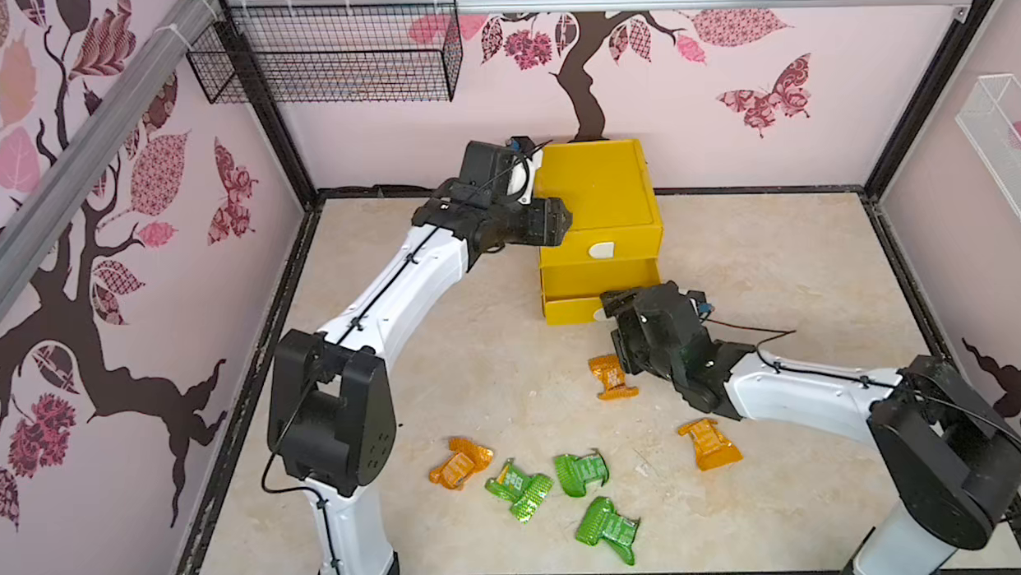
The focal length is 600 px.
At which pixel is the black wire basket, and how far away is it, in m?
(267, 40), 1.070 m
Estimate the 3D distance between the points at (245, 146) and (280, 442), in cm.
73.8
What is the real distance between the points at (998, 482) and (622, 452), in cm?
50.8
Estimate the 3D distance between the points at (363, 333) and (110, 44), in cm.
55.3
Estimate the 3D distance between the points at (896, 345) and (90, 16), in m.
1.244
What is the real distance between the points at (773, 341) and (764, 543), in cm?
31.0
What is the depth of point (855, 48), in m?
1.038
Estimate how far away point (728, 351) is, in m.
0.687
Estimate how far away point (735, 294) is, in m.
1.070
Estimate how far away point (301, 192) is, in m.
1.225
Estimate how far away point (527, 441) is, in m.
0.910
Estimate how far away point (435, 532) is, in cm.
82.8
